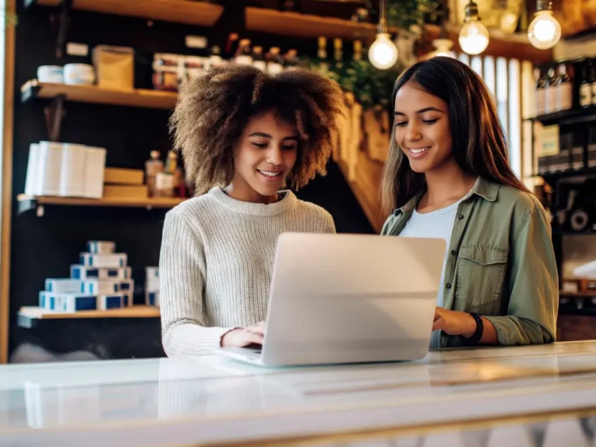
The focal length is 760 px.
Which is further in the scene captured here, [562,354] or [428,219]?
[428,219]

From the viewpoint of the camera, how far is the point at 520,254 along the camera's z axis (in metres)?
1.63

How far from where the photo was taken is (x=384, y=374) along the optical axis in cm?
109

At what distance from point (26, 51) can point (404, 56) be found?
6.95ft

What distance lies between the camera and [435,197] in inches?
73.5

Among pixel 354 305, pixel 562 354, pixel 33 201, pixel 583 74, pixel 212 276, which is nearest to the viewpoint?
pixel 354 305

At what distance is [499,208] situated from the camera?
1705mm

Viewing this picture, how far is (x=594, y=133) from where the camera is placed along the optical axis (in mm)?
4411

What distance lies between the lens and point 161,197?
366 cm

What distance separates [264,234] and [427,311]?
0.70 m

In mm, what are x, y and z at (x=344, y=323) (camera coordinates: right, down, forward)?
(70, 150, 1142)

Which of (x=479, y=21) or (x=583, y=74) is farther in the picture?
(x=583, y=74)

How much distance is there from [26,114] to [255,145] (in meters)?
2.18

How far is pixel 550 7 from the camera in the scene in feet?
10.3

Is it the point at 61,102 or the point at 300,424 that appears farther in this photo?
the point at 61,102

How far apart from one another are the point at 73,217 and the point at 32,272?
33 cm

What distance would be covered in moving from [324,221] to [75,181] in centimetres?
178

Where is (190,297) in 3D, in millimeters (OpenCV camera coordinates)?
(-231, 158, 1626)

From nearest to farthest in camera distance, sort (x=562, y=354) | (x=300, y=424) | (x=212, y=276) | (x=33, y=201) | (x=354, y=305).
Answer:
(x=300, y=424) → (x=354, y=305) → (x=562, y=354) → (x=212, y=276) → (x=33, y=201)

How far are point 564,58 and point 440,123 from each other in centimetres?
334

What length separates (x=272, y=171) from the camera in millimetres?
1807

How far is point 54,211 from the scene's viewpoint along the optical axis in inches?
144

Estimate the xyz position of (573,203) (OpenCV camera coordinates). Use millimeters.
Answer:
(1608, -116, 4464)
